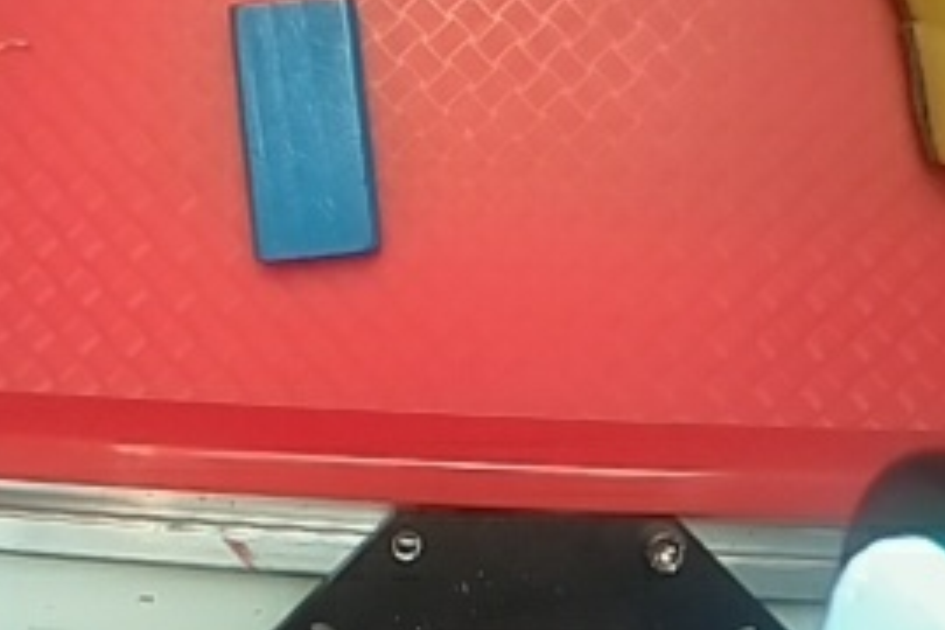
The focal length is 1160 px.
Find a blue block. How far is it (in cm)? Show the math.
Pixel: (299, 64)
Opposite edges: (293, 2), (319, 256)
Size in pixels = sqrt((319 - 293)**2 + (256 - 2)**2) = 255 px
True size ~ 6.0 cm
Distance = focal length * true size / size in pixels = 1160 * 6.0 / 255 = 27.3 cm
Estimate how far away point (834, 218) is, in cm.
27.9
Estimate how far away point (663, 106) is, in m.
0.283
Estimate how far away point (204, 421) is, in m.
0.277
